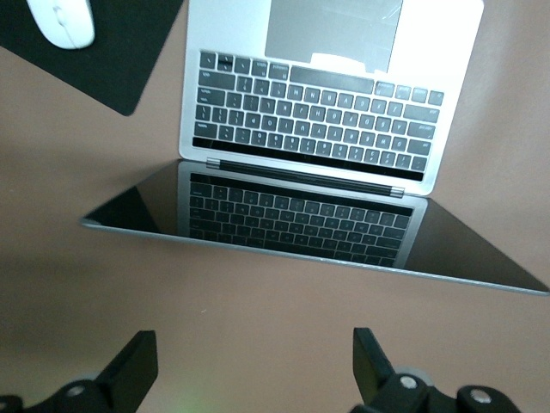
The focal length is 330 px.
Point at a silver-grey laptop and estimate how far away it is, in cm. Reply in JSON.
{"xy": [337, 90], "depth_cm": 36.8}
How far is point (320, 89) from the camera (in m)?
0.368
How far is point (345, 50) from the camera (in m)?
0.356
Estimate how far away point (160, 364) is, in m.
0.474
